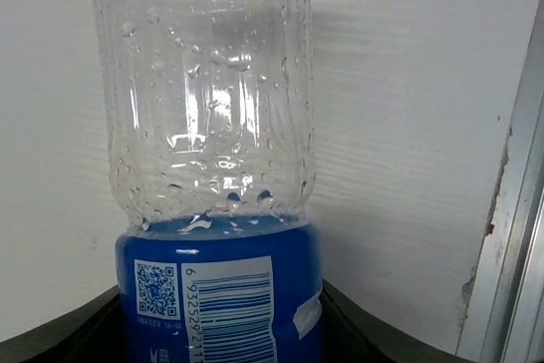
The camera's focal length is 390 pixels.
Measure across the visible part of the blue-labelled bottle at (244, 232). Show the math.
Physical size ≈ 5.4 cm
Edges: (119, 237), (314, 230)
Size in the image = √((314 - 119)² + (237 - 230)²) = 195 px
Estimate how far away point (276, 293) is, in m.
0.101
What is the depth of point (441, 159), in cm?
16.4
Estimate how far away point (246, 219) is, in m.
0.107
